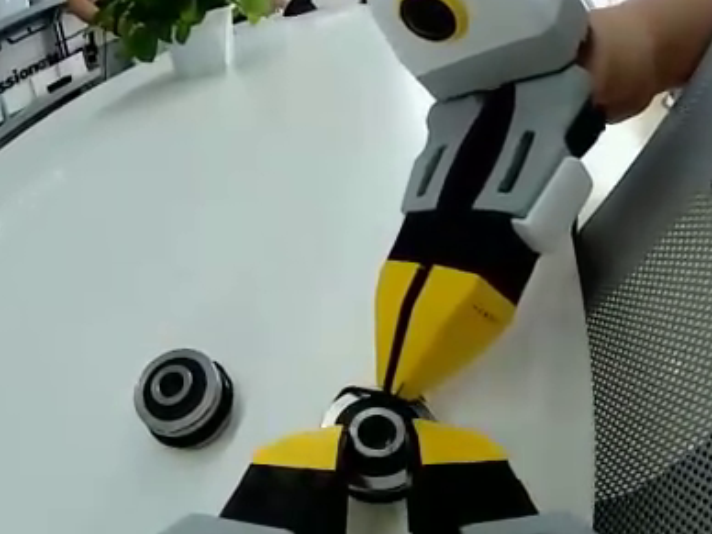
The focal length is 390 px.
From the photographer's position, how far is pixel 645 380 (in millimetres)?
142

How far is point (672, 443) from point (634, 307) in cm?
8.3

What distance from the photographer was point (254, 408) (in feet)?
0.524

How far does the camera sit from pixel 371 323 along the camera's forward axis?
18.7 cm

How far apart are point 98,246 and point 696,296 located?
0.397 metres

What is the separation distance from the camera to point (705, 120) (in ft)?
0.419

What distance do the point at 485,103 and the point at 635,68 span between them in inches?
3.46

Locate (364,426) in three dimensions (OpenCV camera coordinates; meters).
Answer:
(0.002, 0.056, 0.129)

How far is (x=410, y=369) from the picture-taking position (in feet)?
0.418

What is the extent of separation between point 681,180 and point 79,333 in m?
0.366

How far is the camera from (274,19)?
4.461ft

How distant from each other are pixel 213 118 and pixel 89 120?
418 mm

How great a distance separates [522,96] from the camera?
0.129 metres

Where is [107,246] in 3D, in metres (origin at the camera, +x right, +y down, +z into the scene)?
(-0.201, -0.014, 0.267)

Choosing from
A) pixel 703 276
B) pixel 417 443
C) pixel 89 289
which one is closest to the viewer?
pixel 417 443

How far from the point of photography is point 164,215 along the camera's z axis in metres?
0.286

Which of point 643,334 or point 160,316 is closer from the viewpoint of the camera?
point 643,334

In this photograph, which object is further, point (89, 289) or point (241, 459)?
point (89, 289)

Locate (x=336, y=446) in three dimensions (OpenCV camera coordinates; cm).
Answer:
(-0.6, 5.0, 10.1)

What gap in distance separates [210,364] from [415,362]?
88 millimetres

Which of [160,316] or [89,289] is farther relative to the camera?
[89,289]

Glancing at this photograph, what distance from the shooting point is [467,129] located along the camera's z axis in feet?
0.501

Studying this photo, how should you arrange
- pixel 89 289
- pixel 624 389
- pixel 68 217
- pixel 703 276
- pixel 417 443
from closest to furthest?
pixel 417 443 → pixel 703 276 → pixel 624 389 → pixel 89 289 → pixel 68 217
